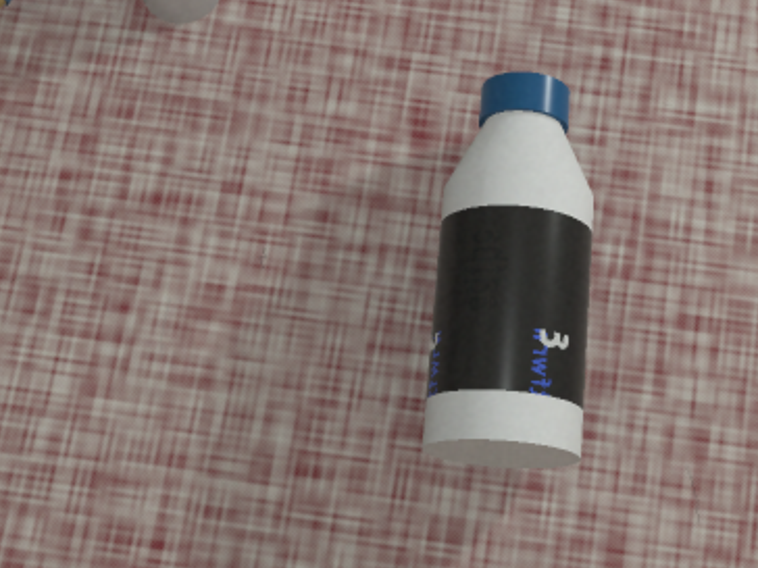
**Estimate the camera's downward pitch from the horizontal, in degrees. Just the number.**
72

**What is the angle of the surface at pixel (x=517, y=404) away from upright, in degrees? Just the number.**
81

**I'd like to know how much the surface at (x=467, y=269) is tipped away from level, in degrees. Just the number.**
36

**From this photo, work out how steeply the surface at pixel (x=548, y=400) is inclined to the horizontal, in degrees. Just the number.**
33

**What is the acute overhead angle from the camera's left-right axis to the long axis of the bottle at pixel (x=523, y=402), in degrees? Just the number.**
85

